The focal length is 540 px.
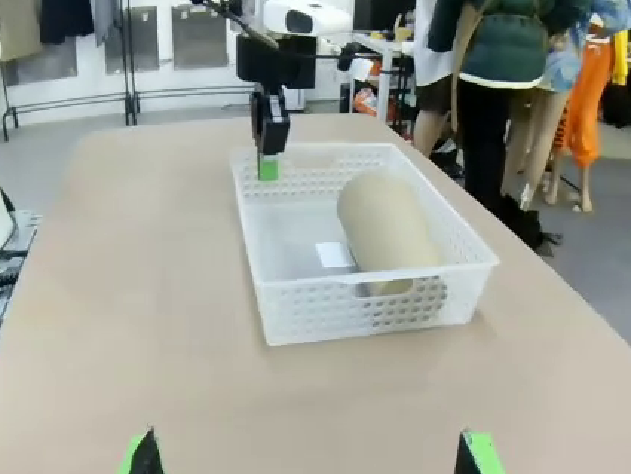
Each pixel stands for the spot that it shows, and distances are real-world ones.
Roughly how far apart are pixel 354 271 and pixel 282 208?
16.2 cm

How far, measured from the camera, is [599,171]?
11.186 feet

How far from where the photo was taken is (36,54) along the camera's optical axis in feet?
11.232

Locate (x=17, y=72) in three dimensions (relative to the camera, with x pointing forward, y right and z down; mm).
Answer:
(3503, -2220, -1284)

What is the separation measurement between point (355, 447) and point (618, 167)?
154.53 inches

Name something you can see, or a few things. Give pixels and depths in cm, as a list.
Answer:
- basket [357,312]: 44.9 cm
- cup [388,225]: 51.2 cm

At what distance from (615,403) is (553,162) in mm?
2758

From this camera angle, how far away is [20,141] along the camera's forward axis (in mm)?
3487

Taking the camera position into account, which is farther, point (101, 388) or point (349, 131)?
point (349, 131)

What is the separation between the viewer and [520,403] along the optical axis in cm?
40.1

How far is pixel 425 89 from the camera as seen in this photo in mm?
2356

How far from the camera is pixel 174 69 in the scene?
12.584 feet

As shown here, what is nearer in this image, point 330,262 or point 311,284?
point 311,284

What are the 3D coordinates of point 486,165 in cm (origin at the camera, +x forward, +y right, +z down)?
(208.8, 68.4, -29.3)

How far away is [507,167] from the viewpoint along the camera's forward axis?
2366mm

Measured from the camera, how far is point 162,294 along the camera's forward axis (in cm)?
51.4

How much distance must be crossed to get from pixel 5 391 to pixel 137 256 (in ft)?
0.754
